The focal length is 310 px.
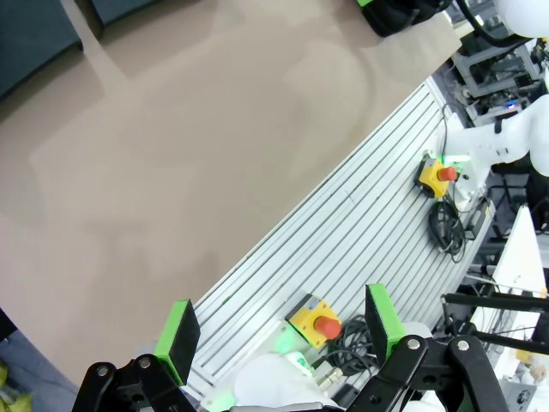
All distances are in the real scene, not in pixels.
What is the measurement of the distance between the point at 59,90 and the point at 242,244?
0.33 metres

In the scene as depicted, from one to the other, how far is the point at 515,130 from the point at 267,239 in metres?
0.67

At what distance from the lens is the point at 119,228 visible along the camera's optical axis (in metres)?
0.36

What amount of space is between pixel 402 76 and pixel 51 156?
25.74 inches

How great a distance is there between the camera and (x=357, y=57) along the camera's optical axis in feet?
1.75

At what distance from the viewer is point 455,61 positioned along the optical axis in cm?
215.4

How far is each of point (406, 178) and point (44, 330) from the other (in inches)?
32.44

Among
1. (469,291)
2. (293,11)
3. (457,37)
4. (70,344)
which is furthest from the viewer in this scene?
(469,291)

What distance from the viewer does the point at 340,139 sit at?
506mm

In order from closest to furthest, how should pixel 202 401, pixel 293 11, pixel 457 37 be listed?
1. pixel 293 11
2. pixel 202 401
3. pixel 457 37

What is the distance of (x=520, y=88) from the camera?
1.92m

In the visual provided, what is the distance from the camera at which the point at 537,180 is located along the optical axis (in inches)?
75.05

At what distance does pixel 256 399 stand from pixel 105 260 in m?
0.34

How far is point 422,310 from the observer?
2.578 feet

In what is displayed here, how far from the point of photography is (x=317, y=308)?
1.888ft

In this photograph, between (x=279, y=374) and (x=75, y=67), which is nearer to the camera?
(x=75, y=67)

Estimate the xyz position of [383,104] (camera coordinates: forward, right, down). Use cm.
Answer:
(55.7, 20.9, -20.7)

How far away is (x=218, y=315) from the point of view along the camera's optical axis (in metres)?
0.55

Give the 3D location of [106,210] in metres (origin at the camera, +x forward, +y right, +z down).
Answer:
(0.353, -0.211, -0.001)

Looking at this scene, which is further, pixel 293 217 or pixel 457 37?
pixel 457 37

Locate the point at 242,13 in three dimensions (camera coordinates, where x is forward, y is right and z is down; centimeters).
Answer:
(43.6, -5.4, -32.1)

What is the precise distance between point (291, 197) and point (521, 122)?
2.088 ft
